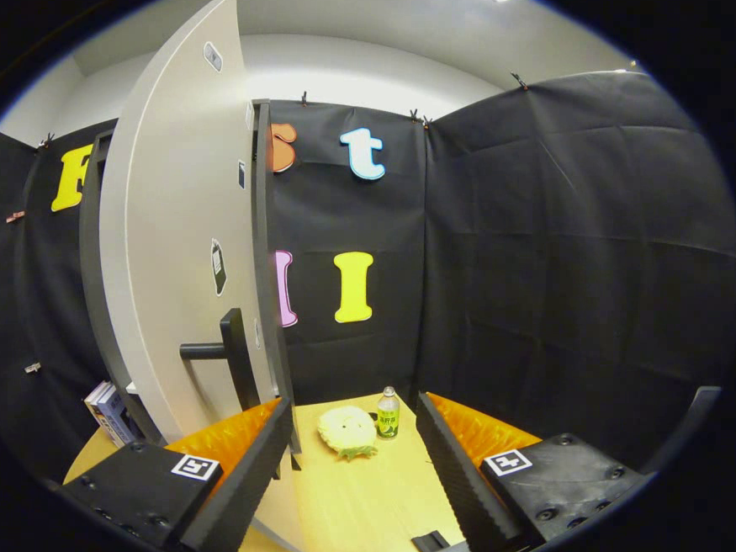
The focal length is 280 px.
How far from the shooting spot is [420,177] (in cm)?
107.6

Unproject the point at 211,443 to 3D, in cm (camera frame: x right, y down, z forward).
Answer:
(-6.4, 7.9, 8.0)

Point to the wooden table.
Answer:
(361, 512)

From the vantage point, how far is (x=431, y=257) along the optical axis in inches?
43.01

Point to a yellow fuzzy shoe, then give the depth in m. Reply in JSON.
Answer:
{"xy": [346, 431], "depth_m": 0.600}

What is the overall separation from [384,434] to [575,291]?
69.0cm

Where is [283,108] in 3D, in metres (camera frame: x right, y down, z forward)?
(-0.298, -0.720, 0.816)

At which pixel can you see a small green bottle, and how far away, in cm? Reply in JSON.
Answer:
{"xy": [388, 413], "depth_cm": 61.6}

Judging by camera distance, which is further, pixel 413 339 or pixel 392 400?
pixel 413 339

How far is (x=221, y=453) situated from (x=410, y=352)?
1.123 metres

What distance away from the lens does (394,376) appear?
111.2 cm

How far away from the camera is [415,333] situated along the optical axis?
3.710 feet

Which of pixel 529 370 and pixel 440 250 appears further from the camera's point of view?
pixel 440 250

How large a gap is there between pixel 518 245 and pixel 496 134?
455 millimetres

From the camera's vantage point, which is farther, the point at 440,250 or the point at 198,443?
the point at 440,250

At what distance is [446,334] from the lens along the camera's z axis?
1054 mm

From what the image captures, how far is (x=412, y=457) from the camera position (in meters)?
0.564

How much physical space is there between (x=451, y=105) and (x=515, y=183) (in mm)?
779

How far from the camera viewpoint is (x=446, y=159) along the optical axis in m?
0.999

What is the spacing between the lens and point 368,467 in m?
0.531
